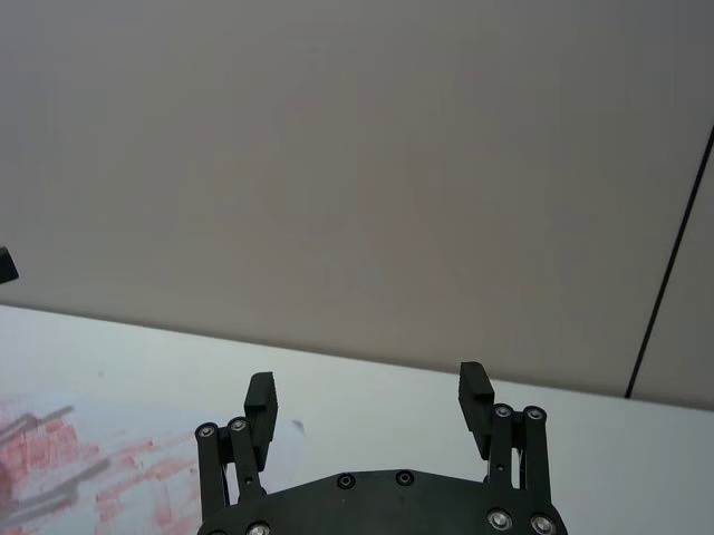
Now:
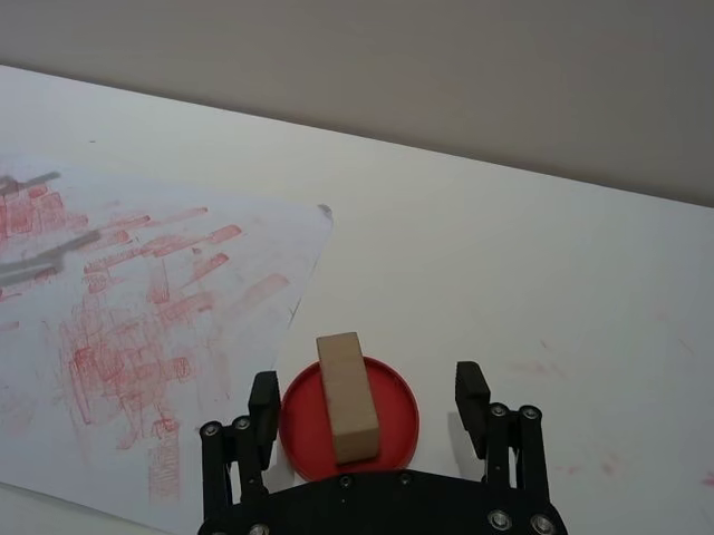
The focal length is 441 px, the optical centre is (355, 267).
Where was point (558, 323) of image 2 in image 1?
hidden
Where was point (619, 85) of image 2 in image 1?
[504, 315]
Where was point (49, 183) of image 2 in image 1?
[64, 417]
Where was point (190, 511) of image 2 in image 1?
out of view
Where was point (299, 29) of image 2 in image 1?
[273, 283]
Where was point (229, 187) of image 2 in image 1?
[218, 409]
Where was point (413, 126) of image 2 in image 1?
[363, 345]
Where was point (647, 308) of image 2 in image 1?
[557, 488]
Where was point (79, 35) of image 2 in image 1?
[97, 286]
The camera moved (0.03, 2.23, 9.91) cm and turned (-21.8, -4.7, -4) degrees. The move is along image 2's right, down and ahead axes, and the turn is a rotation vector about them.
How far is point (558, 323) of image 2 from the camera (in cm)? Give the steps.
In image 1: hidden, so can't triangulate
Depth by eye ≈ 25.3 cm
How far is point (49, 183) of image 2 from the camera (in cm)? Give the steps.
In image 1: (64, 417)
Lens distortion: small
With the camera's turn undone = (64, 417) rotated by (21.8, 4.7, 4) degrees = (121, 224)
Disparity in x = 121 - 49 = 72 px
Pixels from centre = 121 - 355 = -234 px
Depth = (focal length × move right - pixels from centre × move ahead) / disparity = (441 × 0.03 - (-234) × 9.91) / 72 = (13.23 - (-2318.94)) / 72 = 2332.17 / 72 = 32.4 cm
